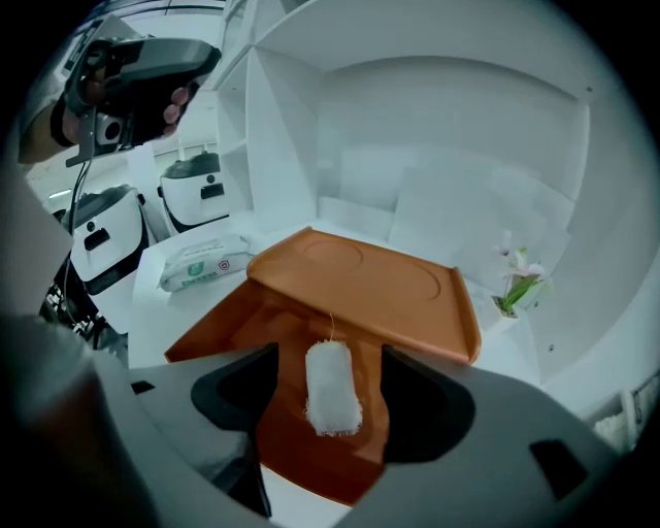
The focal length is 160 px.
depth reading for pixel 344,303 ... 14.7cm
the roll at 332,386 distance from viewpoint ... 10.4cm
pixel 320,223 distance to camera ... 52.3cm
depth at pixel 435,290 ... 16.5cm
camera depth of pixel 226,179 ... 47.5cm
